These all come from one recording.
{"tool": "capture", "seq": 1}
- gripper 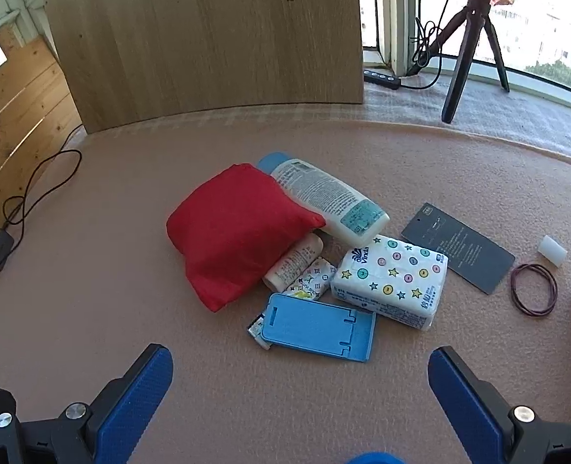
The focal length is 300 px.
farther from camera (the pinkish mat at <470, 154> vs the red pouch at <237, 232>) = The pinkish mat
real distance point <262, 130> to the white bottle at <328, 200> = 0.189 m
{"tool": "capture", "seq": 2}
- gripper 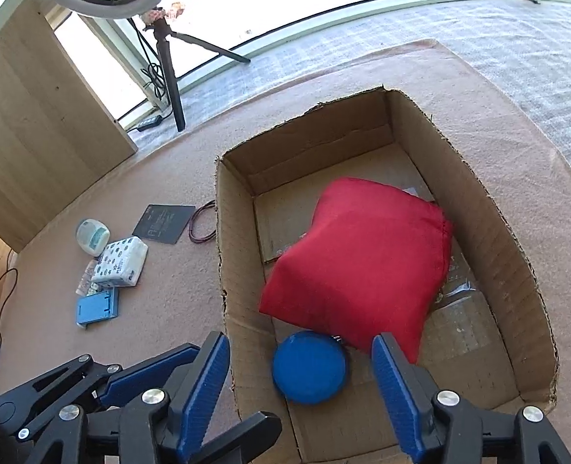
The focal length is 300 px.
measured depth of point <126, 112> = 0.594 m
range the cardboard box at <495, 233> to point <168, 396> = 0.179 m
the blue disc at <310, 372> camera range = 0.176 m
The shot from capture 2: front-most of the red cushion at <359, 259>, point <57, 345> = The red cushion at <359, 259>
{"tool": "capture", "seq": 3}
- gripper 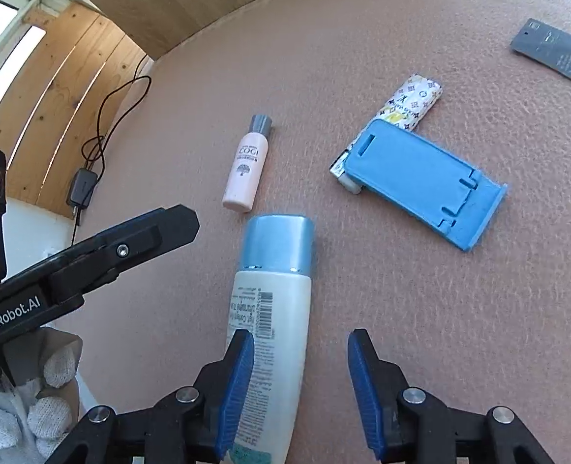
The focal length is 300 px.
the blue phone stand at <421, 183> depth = 0.130 m
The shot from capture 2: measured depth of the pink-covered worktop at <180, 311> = 0.274 m
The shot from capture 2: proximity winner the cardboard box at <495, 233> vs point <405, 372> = Point <405, 372>
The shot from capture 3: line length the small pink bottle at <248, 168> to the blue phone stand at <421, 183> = 0.109 m
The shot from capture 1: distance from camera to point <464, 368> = 0.076 m
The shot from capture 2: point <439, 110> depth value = 0.279 m
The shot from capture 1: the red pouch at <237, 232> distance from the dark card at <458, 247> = 0.180 m
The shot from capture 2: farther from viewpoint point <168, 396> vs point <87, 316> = Point <87, 316>
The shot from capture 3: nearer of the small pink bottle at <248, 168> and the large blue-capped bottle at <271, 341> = The large blue-capped bottle
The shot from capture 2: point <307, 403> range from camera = 0.173 m
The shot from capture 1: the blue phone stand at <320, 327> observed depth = 0.203 m
